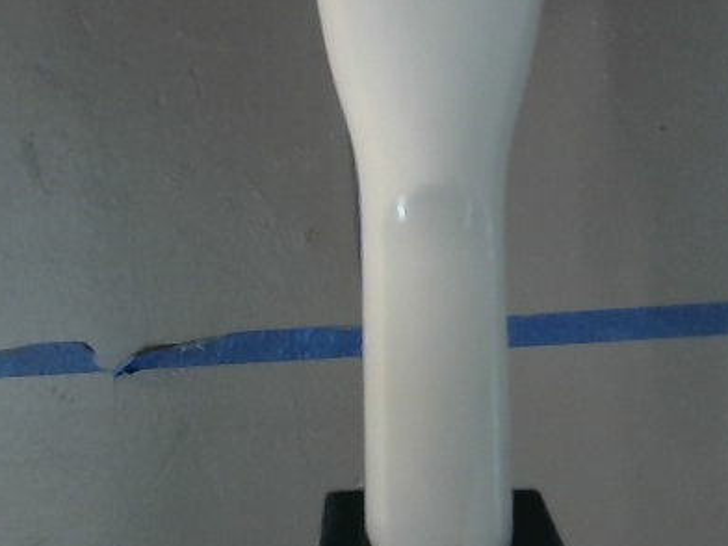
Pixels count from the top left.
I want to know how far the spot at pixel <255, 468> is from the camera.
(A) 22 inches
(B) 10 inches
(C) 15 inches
B

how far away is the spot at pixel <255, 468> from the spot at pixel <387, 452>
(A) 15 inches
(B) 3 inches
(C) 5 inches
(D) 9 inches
C

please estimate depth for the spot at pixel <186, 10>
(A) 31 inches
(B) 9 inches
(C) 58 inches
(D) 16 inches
B

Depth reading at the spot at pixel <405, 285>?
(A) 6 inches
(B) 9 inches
A

